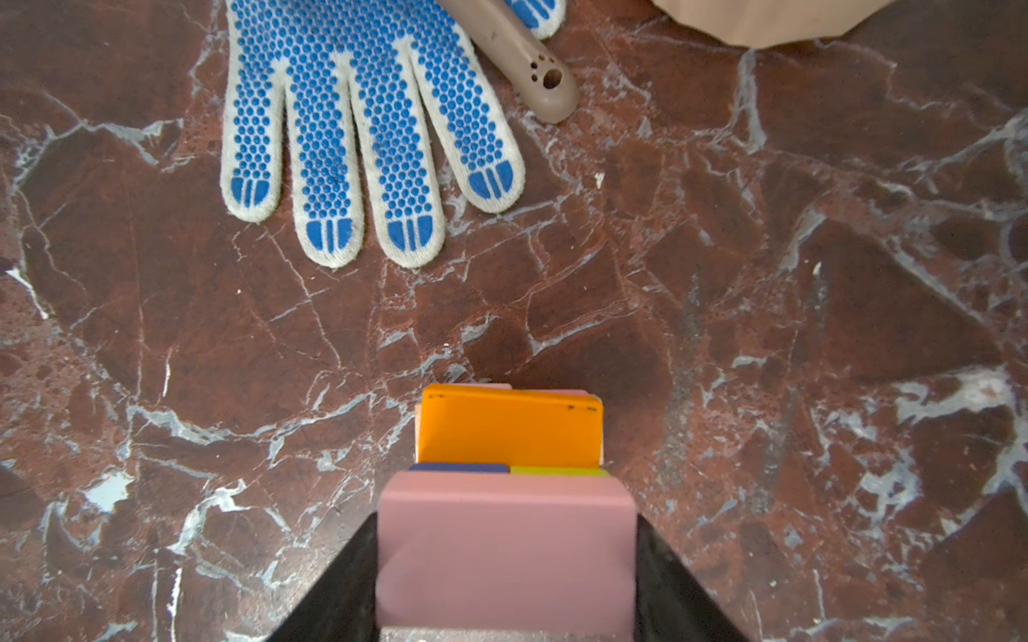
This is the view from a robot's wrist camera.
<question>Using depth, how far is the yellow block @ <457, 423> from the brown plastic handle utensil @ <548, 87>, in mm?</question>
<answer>136</answer>
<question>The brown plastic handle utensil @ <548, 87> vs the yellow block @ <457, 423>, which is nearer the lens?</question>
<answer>yellow block</answer>
